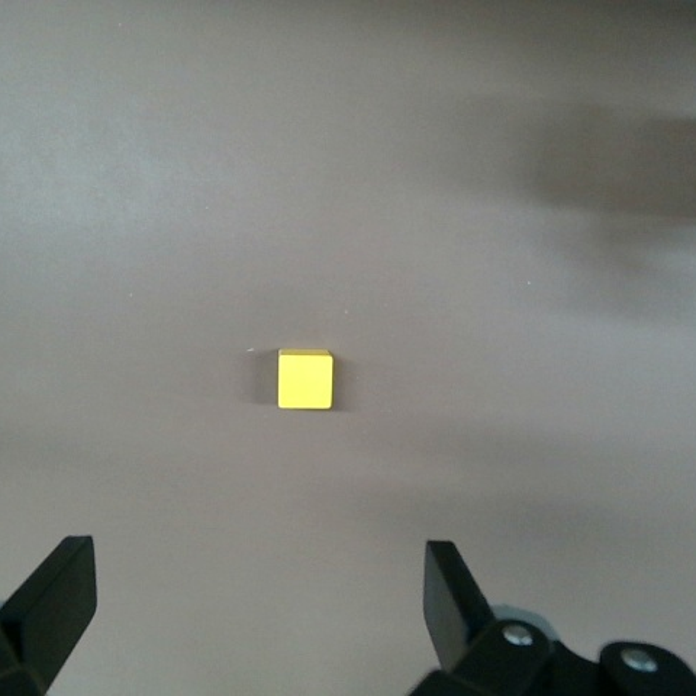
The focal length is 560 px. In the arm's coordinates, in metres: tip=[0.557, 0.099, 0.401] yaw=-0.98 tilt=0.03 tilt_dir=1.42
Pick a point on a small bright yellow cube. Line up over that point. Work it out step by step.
Small bright yellow cube: at (306, 370)
Where the gripper would land: (296, 378)
Gap right in the image ≈ 0.009 m
Gap up in the image ≈ 0.007 m
Image right, in the arm's axes = (cos(yaw), sin(yaw)) = (cos(-0.98), sin(-0.98)) = (0.557, -0.830)
Image up, in the arm's axes = (-sin(yaw), cos(yaw)) = (0.830, 0.557)
Move = gap right · image right + gap up · image up = 0.009 · (0.557, -0.830) + 0.007 · (0.830, 0.557) = (0.011, -0.004) m
New position = tip + move = (0.557, 0.099) + (0.011, -0.004) = (0.568, 0.095) m
Length of the move = √(0.011² + (-0.004)²) = 0.012 m
Lined up to begin with (within 0.02 m)? 0.012 < 0.02, so yes
